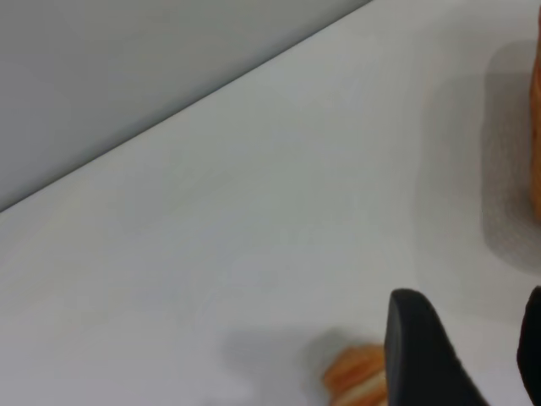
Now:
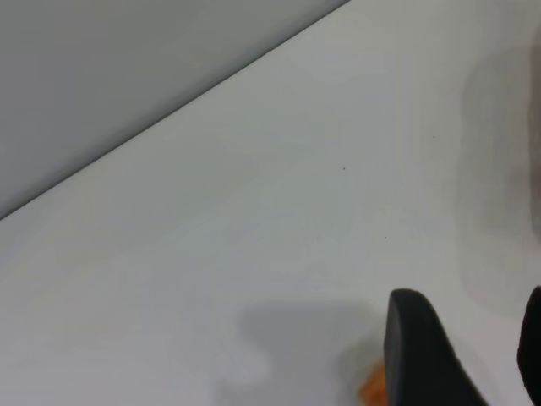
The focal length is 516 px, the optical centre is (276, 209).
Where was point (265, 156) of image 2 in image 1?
[254, 159]
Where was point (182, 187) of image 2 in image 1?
[175, 185]
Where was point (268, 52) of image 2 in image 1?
[260, 65]
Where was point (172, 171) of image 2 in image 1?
[166, 170]
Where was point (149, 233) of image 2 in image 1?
[143, 228]
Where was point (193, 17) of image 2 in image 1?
[192, 29]
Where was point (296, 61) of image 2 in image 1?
[286, 74]
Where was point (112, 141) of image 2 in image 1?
[111, 141]
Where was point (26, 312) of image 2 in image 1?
[24, 297]
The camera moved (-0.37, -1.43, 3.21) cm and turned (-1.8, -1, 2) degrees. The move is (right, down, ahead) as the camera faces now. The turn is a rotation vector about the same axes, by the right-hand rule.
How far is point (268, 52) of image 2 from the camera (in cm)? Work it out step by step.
In image 1: (260, 65)
Lens distortion: small
Without the rotation = (260, 65) rotated by (1.8, 1, -2) degrees = (264, 48)
Shift in x = 264 - 268 = -4 px, too small to triangulate
Depth by eye ≈ 46.2 cm
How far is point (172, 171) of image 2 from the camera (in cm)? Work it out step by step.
In image 1: (166, 170)
Lens distortion: small
Without the rotation = (166, 170) rotated by (1.8, 1, -2) degrees = (174, 158)
Shift in y = 158 - 171 = -13 px
Pixels from centre = 158 - 209 = -51 px
Depth = (focal length · move down - pixels from centre · move ahead) / shift = (516 · (-1.43) - (-51) · 3.21) / (-13) = (-737.88 - (-163.71)) / (-13) = -574.17 / (-13) = 44.2 cm
